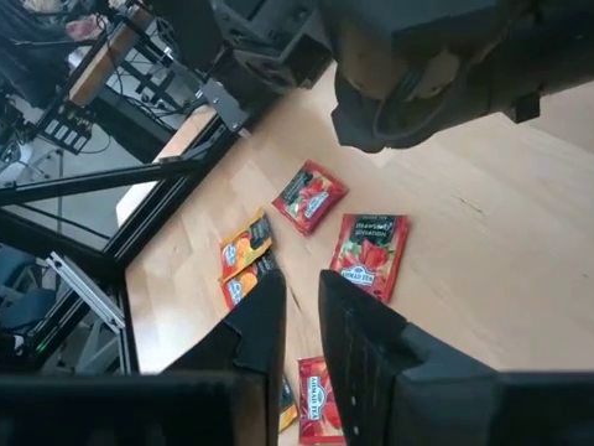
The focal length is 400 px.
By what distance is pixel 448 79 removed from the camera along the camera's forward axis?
0.132 m

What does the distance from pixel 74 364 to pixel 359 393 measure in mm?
2494

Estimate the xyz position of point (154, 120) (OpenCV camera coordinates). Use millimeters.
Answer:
(-695, -495, 1904)

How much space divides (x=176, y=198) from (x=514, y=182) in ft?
1.498

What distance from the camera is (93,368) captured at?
198.9cm

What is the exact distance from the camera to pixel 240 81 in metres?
0.543

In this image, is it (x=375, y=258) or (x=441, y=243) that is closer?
(x=441, y=243)

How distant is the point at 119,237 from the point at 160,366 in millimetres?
263

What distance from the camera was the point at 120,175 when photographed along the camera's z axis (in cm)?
54.5

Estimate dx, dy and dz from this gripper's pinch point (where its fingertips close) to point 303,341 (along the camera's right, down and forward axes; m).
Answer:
(0.002, 0.087, 0.248)

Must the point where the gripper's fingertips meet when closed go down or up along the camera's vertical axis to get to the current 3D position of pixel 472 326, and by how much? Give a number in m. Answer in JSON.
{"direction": "down", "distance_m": 0.052}

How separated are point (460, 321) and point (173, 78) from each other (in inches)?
124.59

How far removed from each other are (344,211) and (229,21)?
23.3 centimetres

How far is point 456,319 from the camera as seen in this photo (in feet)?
0.943

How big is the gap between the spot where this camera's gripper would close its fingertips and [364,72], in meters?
0.074

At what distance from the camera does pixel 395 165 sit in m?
0.381

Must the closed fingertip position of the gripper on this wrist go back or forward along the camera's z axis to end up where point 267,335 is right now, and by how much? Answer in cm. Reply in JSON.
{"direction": "back", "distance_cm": 4.1}

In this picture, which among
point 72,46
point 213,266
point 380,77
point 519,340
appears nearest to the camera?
point 380,77

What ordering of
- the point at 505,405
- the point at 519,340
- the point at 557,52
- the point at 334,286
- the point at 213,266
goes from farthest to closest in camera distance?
the point at 213,266 > the point at 519,340 > the point at 557,52 > the point at 334,286 > the point at 505,405

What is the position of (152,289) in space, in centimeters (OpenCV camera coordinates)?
(-20.4, 9.3, 55.6)

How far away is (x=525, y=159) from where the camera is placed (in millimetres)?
308

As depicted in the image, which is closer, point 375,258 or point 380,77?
point 380,77

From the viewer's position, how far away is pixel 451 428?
0.048 m

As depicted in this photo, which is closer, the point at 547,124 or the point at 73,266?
the point at 547,124

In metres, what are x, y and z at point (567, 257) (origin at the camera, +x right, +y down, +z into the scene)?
(0.170, 0.021, 0.263)

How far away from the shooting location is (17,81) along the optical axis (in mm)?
1691

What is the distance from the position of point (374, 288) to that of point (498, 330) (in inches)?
3.75
